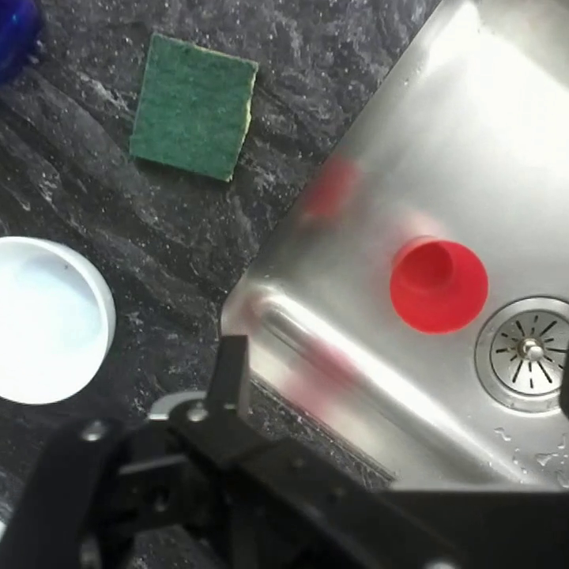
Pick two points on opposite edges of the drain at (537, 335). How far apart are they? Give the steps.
Actual size ≈ 11.3 cm
Opposite edges: (500, 402), (557, 300)
Size in pixels = √((557 − 500)² + (402 − 300)²) = 117 px
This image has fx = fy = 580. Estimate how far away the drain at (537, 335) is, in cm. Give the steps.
Depth = focal length × actual size ÷ size in pixels = 580 × 11.3 ÷ 117 = 56.0 cm
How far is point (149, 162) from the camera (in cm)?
40.4
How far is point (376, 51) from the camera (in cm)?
36.9
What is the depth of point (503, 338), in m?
0.57
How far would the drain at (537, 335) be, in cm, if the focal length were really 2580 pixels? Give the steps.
Depth = focal length × actual size ÷ size in pixels = 2580 × 11.3 ÷ 117 = 249.2 cm
